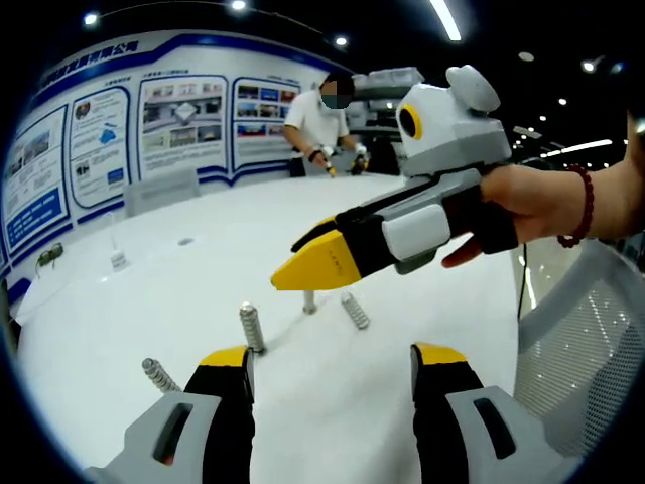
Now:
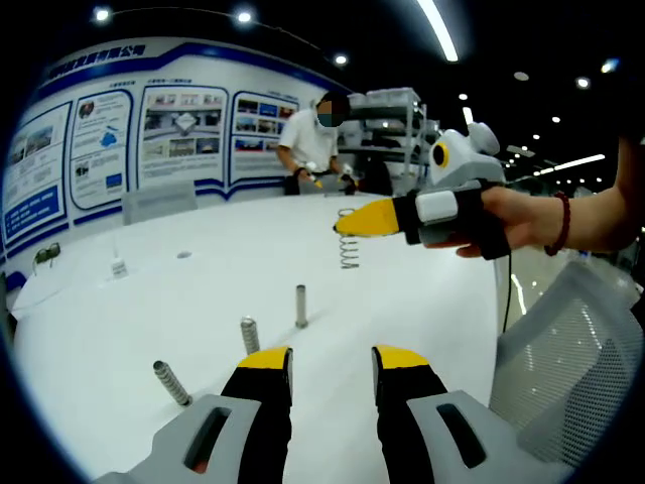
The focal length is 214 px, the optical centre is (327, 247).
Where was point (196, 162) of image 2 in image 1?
[198, 151]
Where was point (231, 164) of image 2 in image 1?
[234, 150]
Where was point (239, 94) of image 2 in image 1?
[238, 80]
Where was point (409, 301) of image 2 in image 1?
[424, 282]
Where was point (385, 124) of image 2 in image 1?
[389, 104]
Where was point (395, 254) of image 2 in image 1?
hidden
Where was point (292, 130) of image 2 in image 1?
[295, 112]
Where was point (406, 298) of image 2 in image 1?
[421, 279]
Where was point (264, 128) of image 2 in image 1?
[266, 112]
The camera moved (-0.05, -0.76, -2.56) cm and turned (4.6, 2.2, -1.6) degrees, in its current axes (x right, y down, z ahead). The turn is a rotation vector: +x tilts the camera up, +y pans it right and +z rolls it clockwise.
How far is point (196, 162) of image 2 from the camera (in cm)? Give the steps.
Match in image 1: (198, 151)
Lens distortion: too large to triangulate
Depth ~ 172.7 cm
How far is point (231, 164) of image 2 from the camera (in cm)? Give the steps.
Match in image 1: (234, 150)
Lens distortion: too large to triangulate
Depth ~ 204.9 cm
